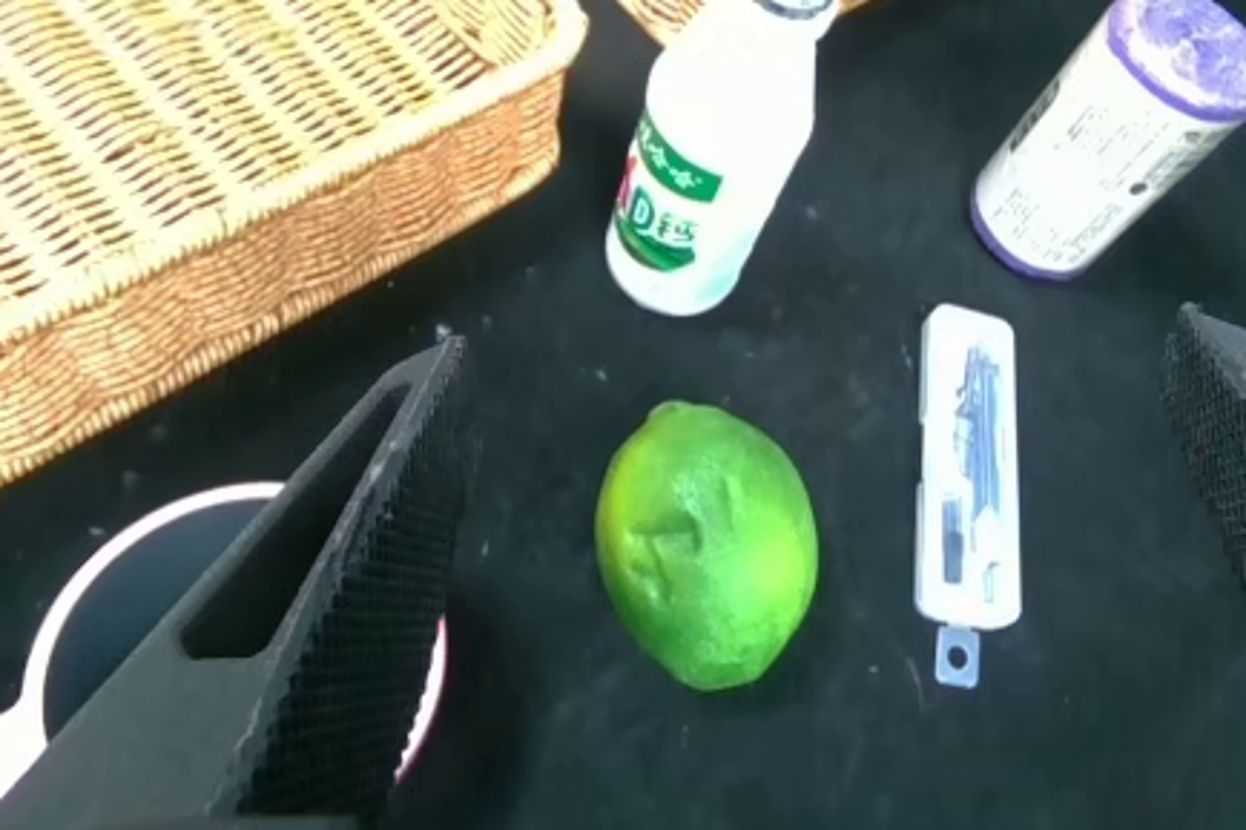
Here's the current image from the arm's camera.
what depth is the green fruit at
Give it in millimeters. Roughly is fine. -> 253 mm
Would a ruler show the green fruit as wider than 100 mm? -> no
